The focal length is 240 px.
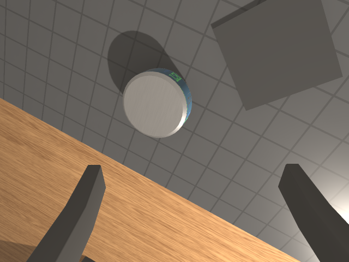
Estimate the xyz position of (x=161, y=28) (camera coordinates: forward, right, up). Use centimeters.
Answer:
(28.3, -1.5, 12.3)

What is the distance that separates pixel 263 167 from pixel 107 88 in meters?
0.24

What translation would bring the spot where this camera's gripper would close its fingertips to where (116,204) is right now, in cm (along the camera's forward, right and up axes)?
(122.4, -34.2, -39.4)

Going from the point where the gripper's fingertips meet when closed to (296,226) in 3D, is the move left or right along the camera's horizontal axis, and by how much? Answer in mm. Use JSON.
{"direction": "right", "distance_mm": 163}

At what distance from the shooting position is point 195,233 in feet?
4.09

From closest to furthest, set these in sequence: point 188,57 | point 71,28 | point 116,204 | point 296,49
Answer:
point 296,49
point 188,57
point 71,28
point 116,204

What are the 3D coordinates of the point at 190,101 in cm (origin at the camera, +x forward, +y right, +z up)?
(29.6, 2.0, 3.7)

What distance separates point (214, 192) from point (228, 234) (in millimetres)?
957

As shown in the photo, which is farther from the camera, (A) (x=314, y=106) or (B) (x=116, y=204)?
(B) (x=116, y=204)

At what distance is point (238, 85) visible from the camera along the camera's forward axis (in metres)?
0.28

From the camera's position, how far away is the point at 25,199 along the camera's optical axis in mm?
1574

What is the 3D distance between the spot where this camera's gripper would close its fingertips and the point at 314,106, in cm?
21.8

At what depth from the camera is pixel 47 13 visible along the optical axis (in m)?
0.32

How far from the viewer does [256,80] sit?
27.1cm

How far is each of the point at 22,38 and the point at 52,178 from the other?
1255 millimetres

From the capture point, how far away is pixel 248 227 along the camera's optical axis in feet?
1.18

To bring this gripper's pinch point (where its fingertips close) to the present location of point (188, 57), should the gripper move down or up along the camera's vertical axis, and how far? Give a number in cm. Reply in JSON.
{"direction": "up", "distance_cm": 11.2}

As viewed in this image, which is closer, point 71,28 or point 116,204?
point 71,28

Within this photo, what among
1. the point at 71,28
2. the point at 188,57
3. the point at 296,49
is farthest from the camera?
the point at 71,28

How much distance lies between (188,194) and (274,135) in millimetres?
157

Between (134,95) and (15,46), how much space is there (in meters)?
0.22

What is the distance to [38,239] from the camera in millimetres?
1721

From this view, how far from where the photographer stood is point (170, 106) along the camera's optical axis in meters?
0.28

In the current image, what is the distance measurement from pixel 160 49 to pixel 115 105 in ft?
0.36

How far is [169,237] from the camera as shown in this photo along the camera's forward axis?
1317 mm

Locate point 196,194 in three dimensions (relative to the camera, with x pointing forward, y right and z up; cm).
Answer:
(36.4, 3.5, -9.9)

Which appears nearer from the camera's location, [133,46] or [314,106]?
[314,106]
